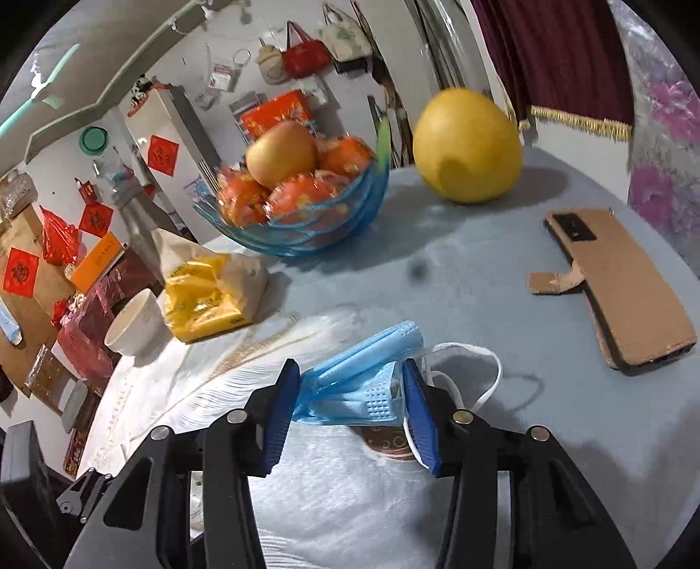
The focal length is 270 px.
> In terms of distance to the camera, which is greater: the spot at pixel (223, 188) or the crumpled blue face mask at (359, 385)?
the spot at pixel (223, 188)
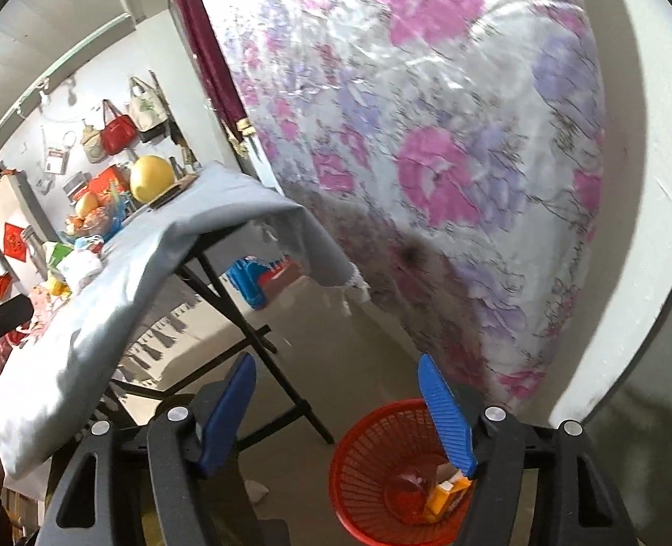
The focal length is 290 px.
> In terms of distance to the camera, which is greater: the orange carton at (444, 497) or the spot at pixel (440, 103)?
the orange carton at (444, 497)
